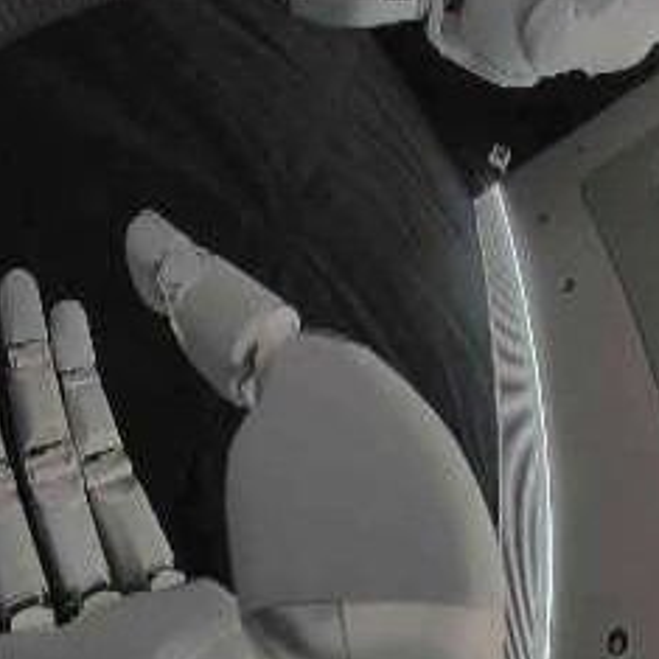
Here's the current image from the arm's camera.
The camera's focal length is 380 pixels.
the surface at (478, 399) depth value:
169.8 cm
the surface at (65, 1) depth value:
20.8 cm
the surface at (371, 307) depth value:
110.0 cm
the surface at (340, 290) depth value:
99.1 cm
